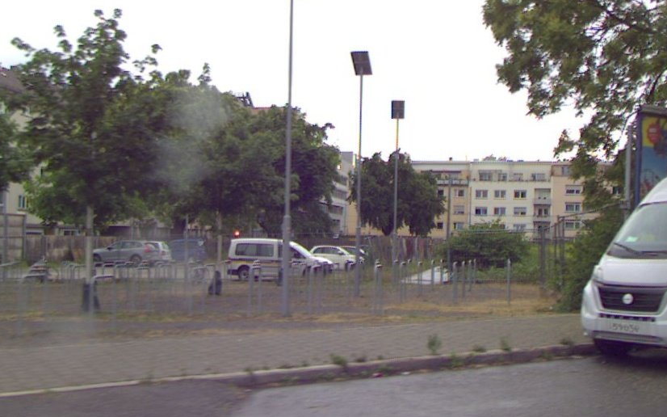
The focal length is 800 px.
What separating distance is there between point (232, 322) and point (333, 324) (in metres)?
1.93

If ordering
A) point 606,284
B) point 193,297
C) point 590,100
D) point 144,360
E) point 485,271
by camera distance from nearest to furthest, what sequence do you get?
point 144,360 → point 606,284 → point 590,100 → point 193,297 → point 485,271

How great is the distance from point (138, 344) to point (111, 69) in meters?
7.29

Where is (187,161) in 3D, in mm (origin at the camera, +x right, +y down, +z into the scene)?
(-3913, -1209, 21144)

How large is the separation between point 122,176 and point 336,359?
31.6 feet

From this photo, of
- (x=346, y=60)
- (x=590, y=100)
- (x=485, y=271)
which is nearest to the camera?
(x=590, y=100)

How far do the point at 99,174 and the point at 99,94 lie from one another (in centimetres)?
152

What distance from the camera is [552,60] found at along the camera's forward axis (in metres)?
20.9

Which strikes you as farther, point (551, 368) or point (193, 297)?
point (193, 297)

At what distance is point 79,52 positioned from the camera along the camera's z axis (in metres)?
16.1

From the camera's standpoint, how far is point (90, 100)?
15.5m

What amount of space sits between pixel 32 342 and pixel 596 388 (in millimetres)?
7372

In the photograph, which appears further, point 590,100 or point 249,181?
point 249,181

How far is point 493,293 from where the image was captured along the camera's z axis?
767 inches

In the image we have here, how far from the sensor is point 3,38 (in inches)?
656

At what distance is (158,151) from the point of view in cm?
1743

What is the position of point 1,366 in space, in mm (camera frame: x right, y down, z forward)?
(-3585, 1631, 8393)

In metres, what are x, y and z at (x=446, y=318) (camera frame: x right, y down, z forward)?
(1.77, 1.66, 12.51)

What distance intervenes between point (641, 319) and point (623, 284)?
498 mm

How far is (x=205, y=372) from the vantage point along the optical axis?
27.0 ft

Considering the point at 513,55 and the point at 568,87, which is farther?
the point at 513,55

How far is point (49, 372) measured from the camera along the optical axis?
8158 mm

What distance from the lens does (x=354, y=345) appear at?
10.0 m
